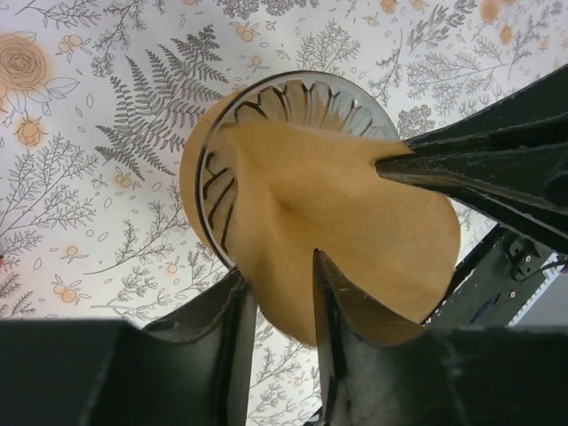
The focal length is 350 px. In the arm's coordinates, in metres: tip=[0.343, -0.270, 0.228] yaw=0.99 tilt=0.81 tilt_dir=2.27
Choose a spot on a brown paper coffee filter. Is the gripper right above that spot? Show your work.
Brown paper coffee filter: at (355, 213)
Spot straight below the gripper: (226, 213)
Gap right in the image: about 0.039 m
Gap up in the image: about 0.017 m
Image right, in the arm's axes = (cos(yaw), sin(yaw)) = (cos(0.99), sin(0.99)) = (0.549, 0.836)
Image up, in the arm's axes = (-sin(yaw), cos(yaw)) = (-0.836, 0.549)
Move = gap right * image right + gap up * image up = 0.039 * (0.549, 0.836) + 0.017 * (-0.836, 0.549) = (0.007, 0.042) m
Goal = tip + move = (0.343, -0.270) + (0.007, 0.042) = (0.350, -0.228) m
Distance to move = sqrt(0.007^2 + 0.042^2) = 0.043 m
Lined up (within 0.02 m)? 0.043 >= 0.02, so no
